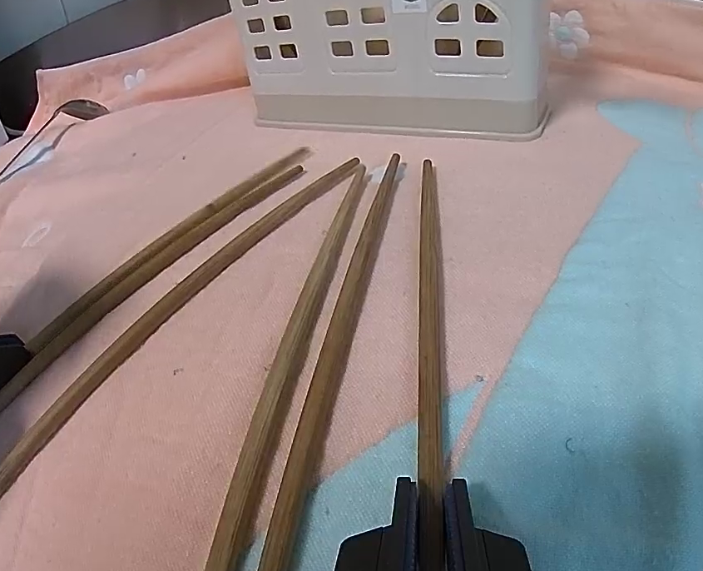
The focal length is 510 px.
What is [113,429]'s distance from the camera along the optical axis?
0.161 m

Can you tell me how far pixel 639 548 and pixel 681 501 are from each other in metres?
0.019

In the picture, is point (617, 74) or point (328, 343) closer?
point (328, 343)

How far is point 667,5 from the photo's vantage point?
0.954 ft

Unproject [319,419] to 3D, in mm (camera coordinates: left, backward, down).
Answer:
(10, -146, 39)

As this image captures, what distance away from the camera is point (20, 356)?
191 millimetres

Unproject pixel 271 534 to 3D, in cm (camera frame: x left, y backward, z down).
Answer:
(2.2, -12.0, 6.3)

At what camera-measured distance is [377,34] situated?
25.9 cm

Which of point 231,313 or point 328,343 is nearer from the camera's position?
point 328,343

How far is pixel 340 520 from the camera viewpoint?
4.83 inches

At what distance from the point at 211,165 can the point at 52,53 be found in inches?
15.86

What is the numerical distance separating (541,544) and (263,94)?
313mm

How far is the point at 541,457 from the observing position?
4.92 inches

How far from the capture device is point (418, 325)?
0.172 m

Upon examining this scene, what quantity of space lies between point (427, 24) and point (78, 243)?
22.6 centimetres

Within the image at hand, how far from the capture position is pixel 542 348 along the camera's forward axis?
15.4 centimetres

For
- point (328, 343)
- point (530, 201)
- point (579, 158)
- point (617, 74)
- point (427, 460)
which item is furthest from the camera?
point (617, 74)

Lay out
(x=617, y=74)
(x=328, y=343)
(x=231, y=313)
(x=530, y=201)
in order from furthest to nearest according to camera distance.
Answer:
(x=617, y=74), (x=530, y=201), (x=231, y=313), (x=328, y=343)

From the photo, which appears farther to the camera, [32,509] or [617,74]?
[617,74]

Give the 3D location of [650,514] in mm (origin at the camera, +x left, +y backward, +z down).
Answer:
(-75, -104, 56)

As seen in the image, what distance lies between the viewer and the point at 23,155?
0.412m

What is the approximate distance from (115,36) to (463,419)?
54.0 centimetres

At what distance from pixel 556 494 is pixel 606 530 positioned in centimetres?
1.6
